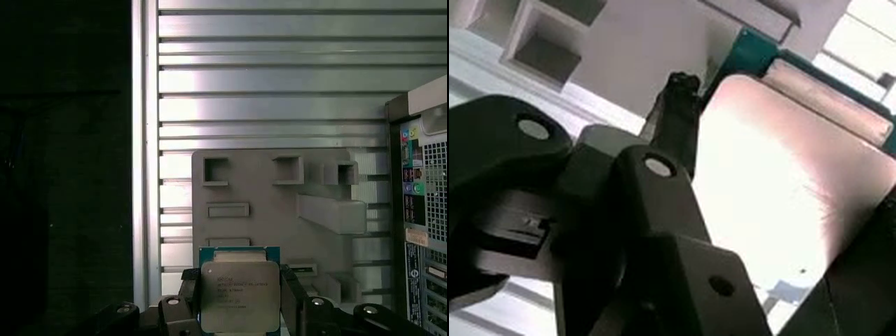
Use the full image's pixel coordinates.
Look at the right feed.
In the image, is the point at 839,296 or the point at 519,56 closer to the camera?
the point at 839,296

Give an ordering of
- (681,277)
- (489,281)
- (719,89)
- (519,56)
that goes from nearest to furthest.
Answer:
1. (681,277)
2. (489,281)
3. (719,89)
4. (519,56)

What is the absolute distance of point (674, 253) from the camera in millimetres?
87

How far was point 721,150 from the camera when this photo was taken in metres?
0.141

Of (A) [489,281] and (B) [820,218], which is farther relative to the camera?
(B) [820,218]

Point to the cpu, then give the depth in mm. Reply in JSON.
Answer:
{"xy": [789, 162], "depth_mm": 141}

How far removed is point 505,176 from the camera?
9.7 centimetres

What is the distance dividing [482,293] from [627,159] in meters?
0.030

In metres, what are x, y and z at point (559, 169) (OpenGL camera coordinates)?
(-0.017, 0.000, -0.106)

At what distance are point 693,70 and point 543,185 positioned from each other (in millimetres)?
278

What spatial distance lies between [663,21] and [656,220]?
0.280m

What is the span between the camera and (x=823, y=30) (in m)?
0.355

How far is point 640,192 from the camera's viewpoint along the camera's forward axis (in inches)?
3.98

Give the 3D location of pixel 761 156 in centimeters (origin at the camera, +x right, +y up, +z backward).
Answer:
(1.8, 0.2, -14.1)

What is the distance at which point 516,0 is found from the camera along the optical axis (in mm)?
370

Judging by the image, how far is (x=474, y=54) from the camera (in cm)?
39.3

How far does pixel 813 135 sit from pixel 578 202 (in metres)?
0.054

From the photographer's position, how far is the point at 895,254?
5.26 inches
